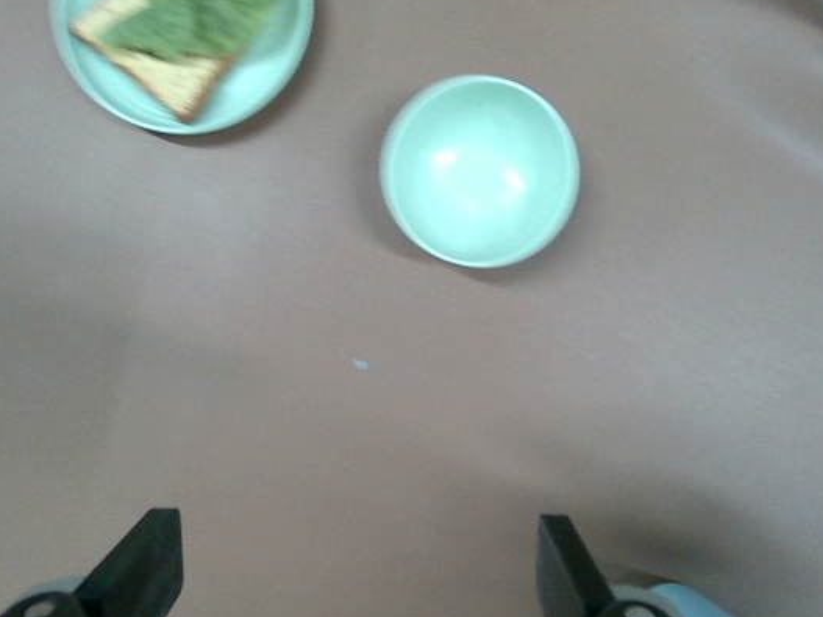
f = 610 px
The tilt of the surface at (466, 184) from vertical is 89°.
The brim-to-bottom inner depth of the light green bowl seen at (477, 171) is 3.9 centimetres.
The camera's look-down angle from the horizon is 89°.
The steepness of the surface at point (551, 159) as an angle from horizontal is 61°.
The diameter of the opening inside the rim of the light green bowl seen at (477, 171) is 12.6 centimetres.
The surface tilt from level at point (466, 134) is 29°.
